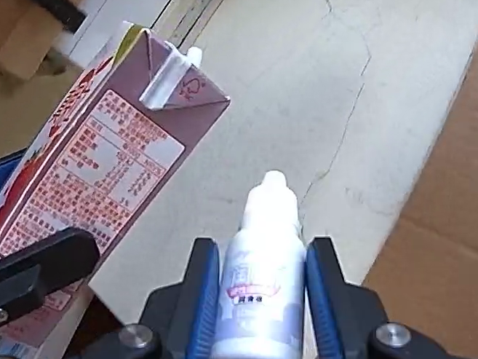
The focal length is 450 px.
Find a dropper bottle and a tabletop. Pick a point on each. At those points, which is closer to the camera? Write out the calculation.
Dropper bottle: at (260, 311), depth ~ 9.5 cm
Tabletop: at (333, 84), depth ~ 38.6 cm
Depths: 9.5 < 38.6
Answer: dropper bottle
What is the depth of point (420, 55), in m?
0.35
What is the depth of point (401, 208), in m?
0.31
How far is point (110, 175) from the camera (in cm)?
13.0
